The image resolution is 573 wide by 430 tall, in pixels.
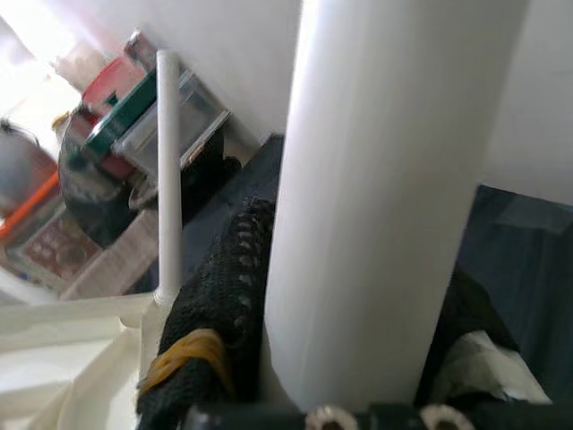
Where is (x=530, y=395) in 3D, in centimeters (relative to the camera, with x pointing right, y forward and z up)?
(4.5, 6.7, -3.4)

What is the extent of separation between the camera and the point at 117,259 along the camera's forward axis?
120.6 cm

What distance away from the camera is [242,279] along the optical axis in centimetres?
6.4

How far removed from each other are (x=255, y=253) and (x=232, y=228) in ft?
0.042

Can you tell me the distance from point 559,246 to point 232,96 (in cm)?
73.8

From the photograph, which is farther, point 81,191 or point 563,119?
point 81,191

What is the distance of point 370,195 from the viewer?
62 mm

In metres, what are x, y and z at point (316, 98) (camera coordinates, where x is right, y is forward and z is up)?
(0.005, 0.064, 0.020)

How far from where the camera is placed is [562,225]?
299 mm

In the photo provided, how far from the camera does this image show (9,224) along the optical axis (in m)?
1.070

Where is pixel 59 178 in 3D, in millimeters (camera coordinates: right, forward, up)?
(-689, 1092, 99)

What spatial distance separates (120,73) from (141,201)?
1.237 feet

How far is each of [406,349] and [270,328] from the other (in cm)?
2.4

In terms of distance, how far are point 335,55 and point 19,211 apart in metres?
1.301

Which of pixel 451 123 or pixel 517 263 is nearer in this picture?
pixel 451 123

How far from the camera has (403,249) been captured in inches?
2.53

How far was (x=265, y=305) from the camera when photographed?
0.063 metres

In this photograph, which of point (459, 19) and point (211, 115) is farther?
point (211, 115)

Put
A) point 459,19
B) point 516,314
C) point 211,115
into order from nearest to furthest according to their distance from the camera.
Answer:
point 459,19 < point 516,314 < point 211,115

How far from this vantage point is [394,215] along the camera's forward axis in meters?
0.062

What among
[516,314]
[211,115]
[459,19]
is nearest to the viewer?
[459,19]

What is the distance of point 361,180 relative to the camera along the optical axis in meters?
0.062
